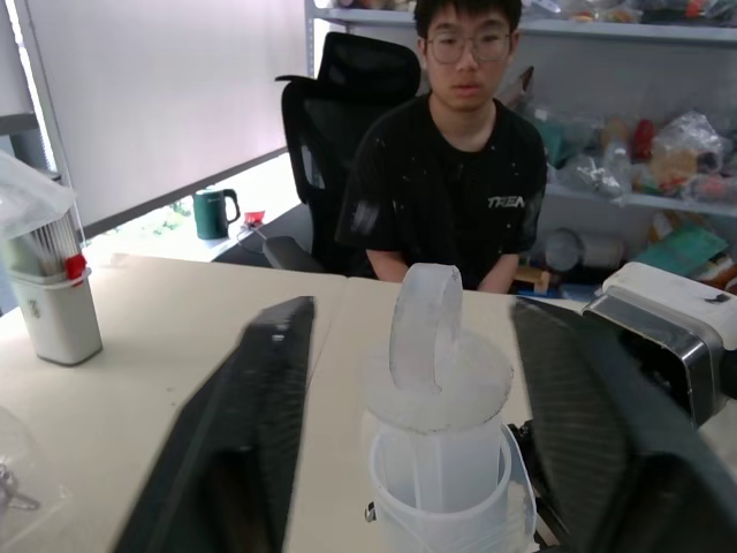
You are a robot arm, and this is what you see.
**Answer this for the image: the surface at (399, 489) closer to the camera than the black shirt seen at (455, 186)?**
Yes.

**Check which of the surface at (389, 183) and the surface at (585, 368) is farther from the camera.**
Farther: the surface at (389, 183)

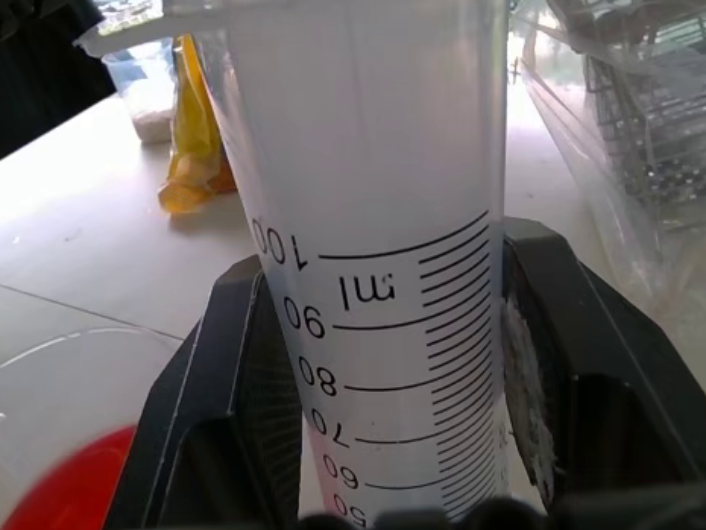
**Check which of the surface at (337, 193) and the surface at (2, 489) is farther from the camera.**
Farther: the surface at (2, 489)

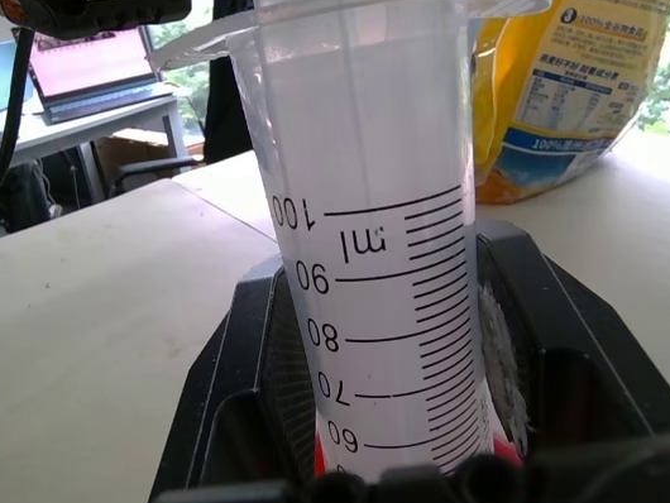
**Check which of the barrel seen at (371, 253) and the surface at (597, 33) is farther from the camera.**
Farther: the surface at (597, 33)

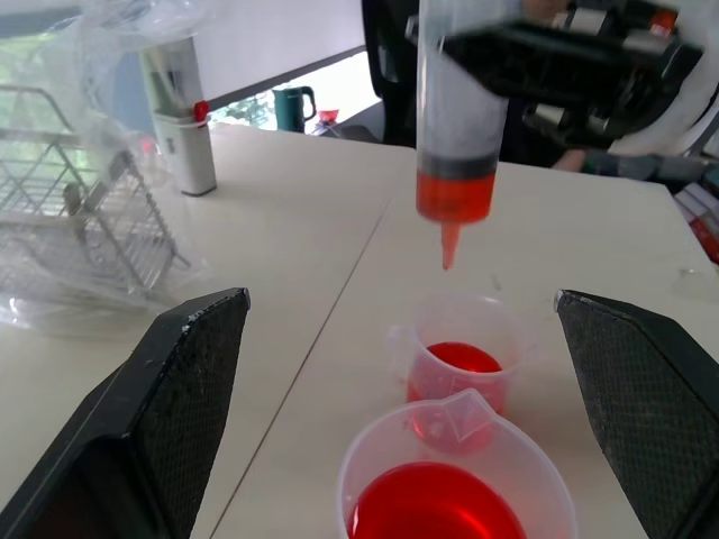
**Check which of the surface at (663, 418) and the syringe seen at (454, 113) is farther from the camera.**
Farther: the syringe seen at (454, 113)

